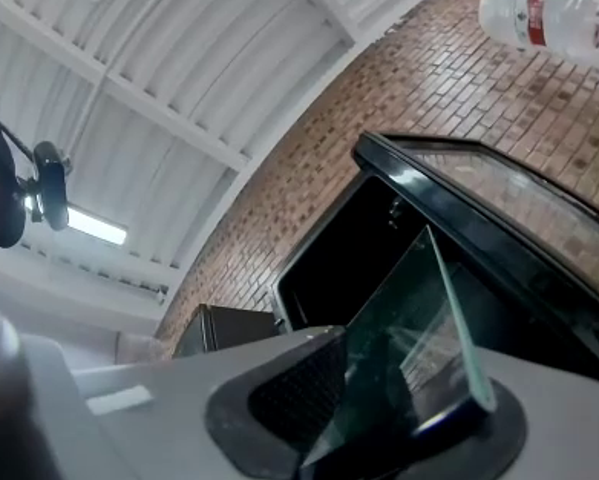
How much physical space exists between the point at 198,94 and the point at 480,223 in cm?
218.9

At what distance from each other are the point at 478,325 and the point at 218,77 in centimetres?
226.0

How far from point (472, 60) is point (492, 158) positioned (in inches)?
30.58

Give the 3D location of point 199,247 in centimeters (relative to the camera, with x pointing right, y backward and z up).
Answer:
(-92.8, -220.7, -7.7)

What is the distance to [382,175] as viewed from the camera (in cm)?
36.4

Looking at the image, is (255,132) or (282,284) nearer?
(282,284)

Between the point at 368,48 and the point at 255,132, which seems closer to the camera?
the point at 368,48

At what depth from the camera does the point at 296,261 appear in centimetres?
48.5

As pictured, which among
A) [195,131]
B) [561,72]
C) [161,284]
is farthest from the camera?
[161,284]

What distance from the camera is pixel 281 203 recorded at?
4.543ft

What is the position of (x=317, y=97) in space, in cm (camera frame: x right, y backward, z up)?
(8.8, -156.2, 105.8)

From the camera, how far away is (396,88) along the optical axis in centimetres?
99.5

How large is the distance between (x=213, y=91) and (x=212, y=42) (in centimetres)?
39.1

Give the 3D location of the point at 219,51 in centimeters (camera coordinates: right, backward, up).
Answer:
(-72.5, -154.5, 143.4)

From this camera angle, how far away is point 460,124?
670 mm

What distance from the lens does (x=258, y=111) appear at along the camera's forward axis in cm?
196.1

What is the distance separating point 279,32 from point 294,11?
225 mm

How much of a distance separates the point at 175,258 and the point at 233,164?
1337 mm

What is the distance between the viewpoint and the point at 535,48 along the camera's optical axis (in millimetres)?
331

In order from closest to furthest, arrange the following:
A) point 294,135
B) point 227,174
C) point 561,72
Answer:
point 561,72
point 294,135
point 227,174

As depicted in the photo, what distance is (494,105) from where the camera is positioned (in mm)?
575

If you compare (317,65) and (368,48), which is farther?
(317,65)

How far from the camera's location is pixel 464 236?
207 mm
